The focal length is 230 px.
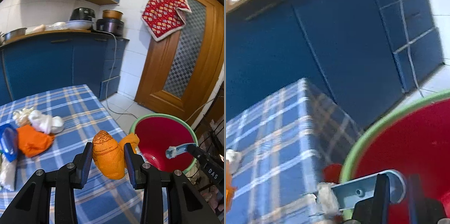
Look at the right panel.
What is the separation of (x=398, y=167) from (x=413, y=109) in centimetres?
9.0

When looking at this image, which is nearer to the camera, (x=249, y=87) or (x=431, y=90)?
(x=249, y=87)

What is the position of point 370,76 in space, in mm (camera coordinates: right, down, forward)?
(148, -165, 1058)

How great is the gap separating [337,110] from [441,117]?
0.297m

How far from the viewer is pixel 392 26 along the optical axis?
1.047m

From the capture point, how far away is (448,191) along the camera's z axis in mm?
387

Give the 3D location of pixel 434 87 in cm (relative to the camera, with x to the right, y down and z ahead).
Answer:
(53.7, -14.3, 120.9)

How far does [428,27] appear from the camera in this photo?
1.188 m

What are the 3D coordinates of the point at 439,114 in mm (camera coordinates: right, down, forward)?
(145, 3, 307)

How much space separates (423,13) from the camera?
1.144 meters

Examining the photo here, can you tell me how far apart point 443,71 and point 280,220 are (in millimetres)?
1336

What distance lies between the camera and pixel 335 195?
145 mm

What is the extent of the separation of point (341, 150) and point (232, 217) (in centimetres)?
30.4

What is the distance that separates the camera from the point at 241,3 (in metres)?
0.657

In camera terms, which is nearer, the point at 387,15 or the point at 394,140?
the point at 394,140

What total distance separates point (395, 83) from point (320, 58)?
18.31 inches

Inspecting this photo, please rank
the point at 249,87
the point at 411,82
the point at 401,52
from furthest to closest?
the point at 411,82 → the point at 401,52 → the point at 249,87

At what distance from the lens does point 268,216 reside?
225mm

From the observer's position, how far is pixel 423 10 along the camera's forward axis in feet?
3.729

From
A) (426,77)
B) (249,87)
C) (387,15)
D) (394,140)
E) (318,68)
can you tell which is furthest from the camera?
(426,77)

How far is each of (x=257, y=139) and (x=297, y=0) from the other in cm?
59.9

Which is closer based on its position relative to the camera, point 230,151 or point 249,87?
point 230,151

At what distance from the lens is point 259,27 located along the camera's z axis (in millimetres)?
728
